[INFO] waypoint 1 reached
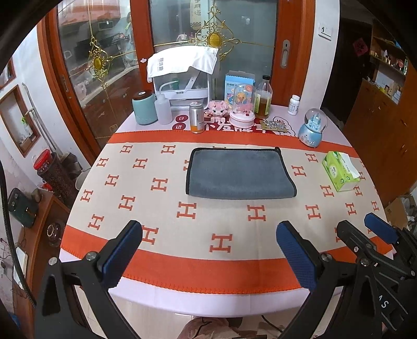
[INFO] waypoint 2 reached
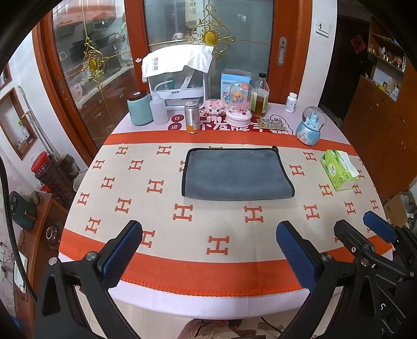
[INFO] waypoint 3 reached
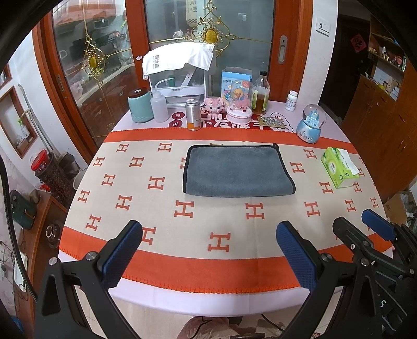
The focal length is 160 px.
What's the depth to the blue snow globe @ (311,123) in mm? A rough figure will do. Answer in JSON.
{"result_mm": 497}
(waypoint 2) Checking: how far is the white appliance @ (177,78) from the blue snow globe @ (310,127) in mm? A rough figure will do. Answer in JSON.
{"result_mm": 570}
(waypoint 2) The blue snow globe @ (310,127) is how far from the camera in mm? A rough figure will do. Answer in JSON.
{"result_mm": 491}
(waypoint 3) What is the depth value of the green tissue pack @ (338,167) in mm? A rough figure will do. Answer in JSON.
{"result_mm": 389}
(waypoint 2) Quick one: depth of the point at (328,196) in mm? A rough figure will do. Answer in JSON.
{"result_mm": 398}
